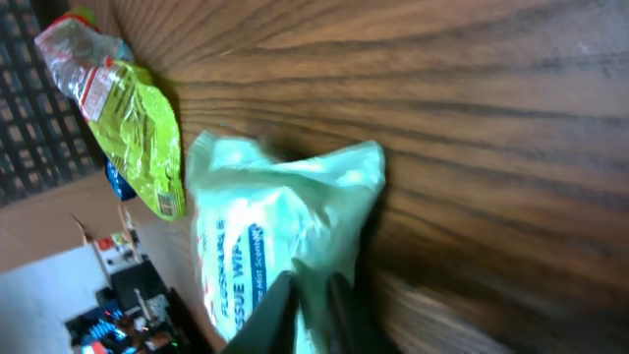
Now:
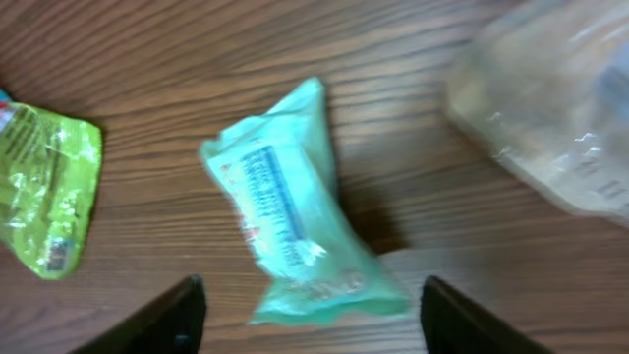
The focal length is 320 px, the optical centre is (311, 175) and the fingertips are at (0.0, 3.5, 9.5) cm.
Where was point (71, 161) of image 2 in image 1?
[156, 127]
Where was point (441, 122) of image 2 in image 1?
out of view
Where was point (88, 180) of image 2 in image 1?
[174, 147]
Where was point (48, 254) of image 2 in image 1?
[158, 203]
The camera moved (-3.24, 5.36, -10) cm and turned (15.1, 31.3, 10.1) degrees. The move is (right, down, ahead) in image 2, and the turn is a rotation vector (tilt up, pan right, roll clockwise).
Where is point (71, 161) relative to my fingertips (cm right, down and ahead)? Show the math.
Same point in image 1: (156, 127)
Lens distortion: small
Without the rotation = (156, 127) rotated by (-15.1, -31.3, -10.1) degrees = (-190, 281)
Parallax in x = -190 − 71 = -261 px
Pixels from centre = -190 − 311 = -501 px
Depth = (focal length × move right − pixels from centre × move ahead) / parallax = (320 × (-3.24) − (-501) × (-10)) / (-261) = (-1036.8 − 5010) / (-261) = -6046.8 / (-261) = 23.2 cm
Right of the camera ≈ -17.7 cm
Down from the camera ≈ -1.0 cm
Offset = (right, down, depth) − fingertips = (-17.7, -1.0, 23.2) − (0.0, 3.5, 9.5) = (-17.7, -4.5, 13.7) cm
Would closing now pinch that exact spot? no
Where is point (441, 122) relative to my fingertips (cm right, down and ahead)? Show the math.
Same point in image 1: out of view, so can't triangulate
Depth ≈ 16.2 cm
Right of the camera = (x − centre x) × depth / focal length = (441 − 311) × 16.2 / 320 = 6.6 cm
Down from the camera = (y − centre y) × depth / focal length = (122 − 175) × 16.2 / 320 = -2.7 cm
Offset = (right, down, depth) − fingertips = (6.6, -2.7, 16.2) − (0.0, 3.5, 9.5) = (6.6, -6.2, 6.7) cm
Would closing now pinch that exact spot? no
